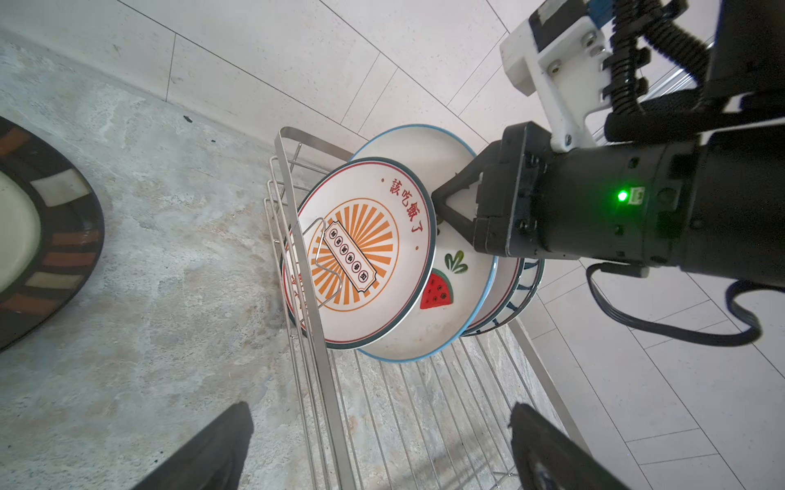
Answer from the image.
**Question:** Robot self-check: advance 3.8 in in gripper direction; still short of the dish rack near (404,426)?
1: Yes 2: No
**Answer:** 1

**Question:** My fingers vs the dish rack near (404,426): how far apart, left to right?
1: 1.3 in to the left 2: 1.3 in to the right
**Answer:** 2

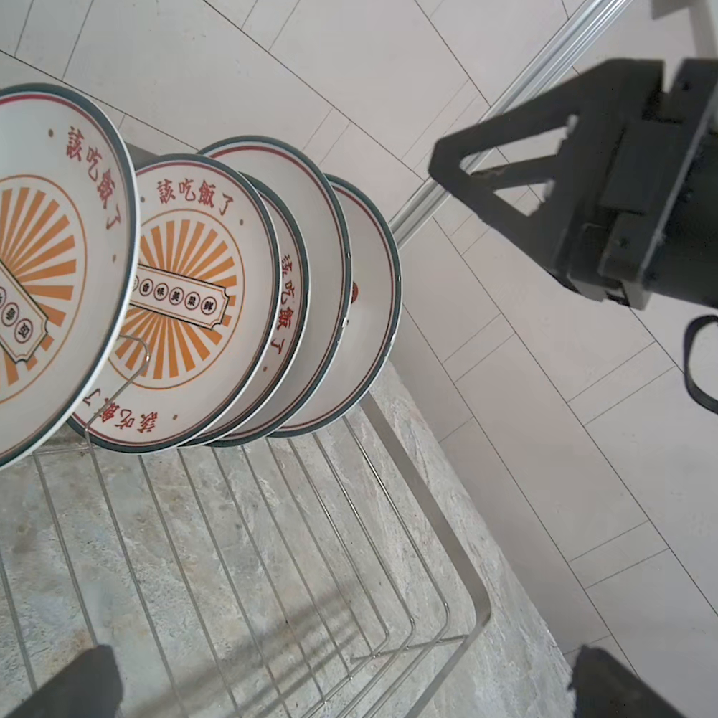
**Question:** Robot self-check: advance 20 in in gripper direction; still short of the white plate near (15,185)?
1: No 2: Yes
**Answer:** 1

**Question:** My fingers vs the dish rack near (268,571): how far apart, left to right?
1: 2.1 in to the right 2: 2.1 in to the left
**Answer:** 2

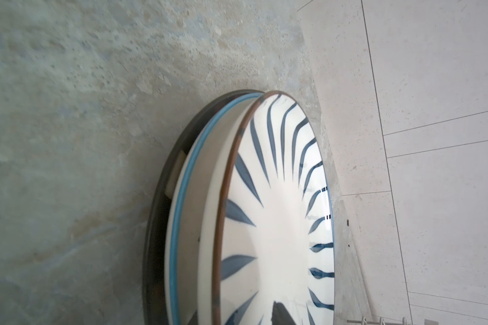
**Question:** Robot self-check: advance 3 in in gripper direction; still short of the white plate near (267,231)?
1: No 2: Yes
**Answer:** 1

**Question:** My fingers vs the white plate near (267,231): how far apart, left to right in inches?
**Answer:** 0.8 in to the right

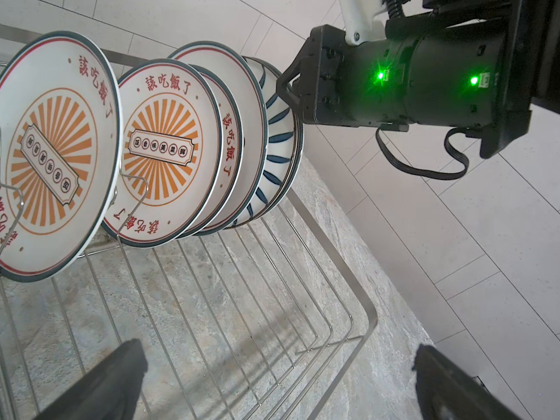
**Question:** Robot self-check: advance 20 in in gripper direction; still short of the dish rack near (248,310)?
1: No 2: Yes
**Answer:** 1

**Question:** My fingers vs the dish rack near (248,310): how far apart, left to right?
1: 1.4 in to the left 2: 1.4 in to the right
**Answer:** 1

